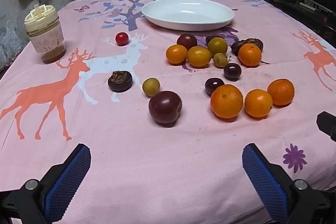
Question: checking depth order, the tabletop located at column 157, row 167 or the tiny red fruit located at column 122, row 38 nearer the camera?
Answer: the tabletop

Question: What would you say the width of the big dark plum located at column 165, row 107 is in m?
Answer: 0.040 metres

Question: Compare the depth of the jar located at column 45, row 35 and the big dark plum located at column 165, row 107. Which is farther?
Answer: the jar

